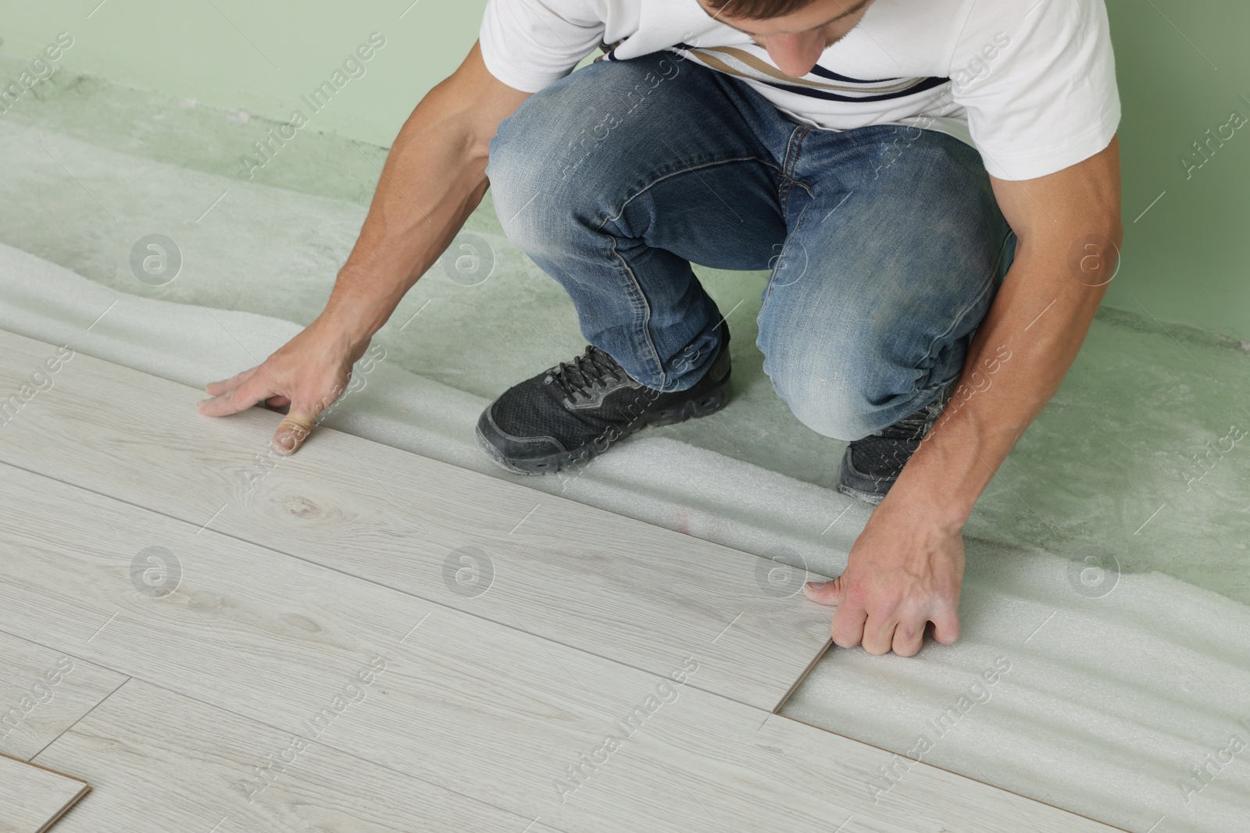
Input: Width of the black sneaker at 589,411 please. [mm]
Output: 99 millimeters or so.
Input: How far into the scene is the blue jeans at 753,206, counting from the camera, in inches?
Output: It's about 56.3 inches away.
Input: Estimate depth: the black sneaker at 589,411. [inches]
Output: Roughly 60.6 inches.
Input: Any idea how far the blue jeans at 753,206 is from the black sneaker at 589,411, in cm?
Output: Roughly 27.2 centimeters in a straight line.
